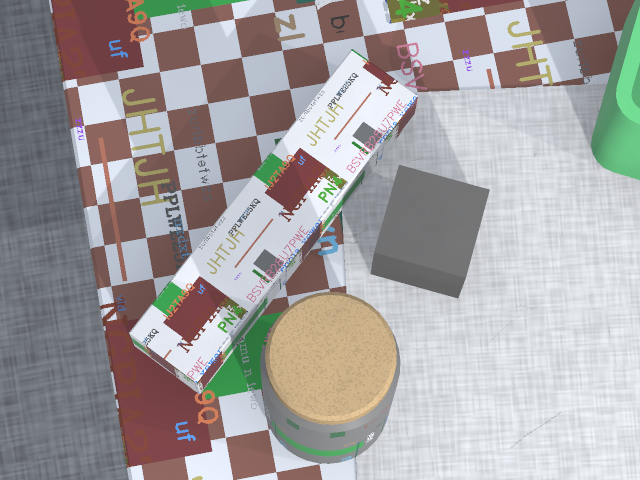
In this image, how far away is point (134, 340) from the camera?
101.5 cm

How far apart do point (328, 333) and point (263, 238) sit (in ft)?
0.407

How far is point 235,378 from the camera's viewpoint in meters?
1.033

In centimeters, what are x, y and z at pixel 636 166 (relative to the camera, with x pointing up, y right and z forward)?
(3.9, 16.9, 104.2)

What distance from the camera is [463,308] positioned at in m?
1.043

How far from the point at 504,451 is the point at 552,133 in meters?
0.178

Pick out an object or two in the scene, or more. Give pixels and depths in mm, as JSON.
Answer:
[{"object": "box", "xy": [274, 221], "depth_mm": 1016}]

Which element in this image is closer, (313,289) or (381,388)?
(381,388)

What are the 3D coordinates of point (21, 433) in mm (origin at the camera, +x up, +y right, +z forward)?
(-188, -291, 1899)

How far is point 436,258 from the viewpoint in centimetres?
99.9

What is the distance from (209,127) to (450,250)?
0.521ft

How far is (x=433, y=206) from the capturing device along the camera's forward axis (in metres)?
1.006

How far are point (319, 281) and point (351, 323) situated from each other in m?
0.145

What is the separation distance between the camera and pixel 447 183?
3.311ft

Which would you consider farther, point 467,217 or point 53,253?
point 53,253

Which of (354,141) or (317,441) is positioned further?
(354,141)

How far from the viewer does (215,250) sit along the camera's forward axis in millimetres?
1012

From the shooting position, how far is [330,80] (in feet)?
3.397
